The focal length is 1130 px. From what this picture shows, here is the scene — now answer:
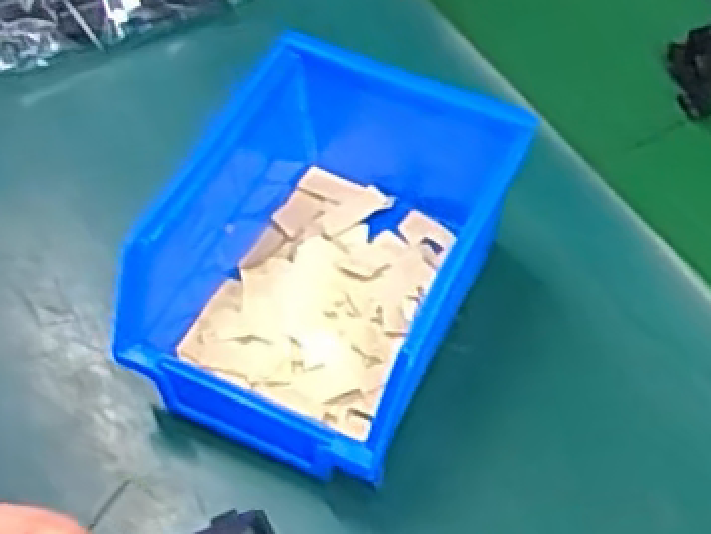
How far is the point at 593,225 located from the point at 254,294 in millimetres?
140

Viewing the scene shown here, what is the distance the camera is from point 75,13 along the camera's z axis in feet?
1.758

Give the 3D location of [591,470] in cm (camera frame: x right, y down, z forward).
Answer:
(8.5, 7.3, 40.5)

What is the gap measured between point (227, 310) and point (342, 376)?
52mm

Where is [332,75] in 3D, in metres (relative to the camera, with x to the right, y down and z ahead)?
(-0.009, -0.075, 0.442)

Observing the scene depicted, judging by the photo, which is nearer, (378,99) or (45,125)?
(378,99)

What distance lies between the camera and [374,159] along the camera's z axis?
0.478 meters

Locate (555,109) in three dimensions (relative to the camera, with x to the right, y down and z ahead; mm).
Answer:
(97, -77, 549)

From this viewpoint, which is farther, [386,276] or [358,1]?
[358,1]

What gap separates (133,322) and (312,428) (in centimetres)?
7.4

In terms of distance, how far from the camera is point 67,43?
538 mm

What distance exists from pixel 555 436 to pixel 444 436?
1.60 inches

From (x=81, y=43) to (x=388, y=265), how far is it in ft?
0.651

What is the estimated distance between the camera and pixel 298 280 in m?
0.448

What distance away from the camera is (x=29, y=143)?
528 millimetres

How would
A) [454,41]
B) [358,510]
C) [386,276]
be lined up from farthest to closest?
[454,41]
[386,276]
[358,510]

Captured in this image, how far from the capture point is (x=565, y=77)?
0.559 metres

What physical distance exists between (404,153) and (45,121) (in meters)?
0.182

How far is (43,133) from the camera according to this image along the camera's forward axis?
0.532 meters

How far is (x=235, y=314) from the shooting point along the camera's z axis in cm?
43.7

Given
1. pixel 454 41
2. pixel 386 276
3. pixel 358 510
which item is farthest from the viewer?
pixel 454 41

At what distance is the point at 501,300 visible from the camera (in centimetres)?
44.9

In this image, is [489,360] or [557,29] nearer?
[489,360]
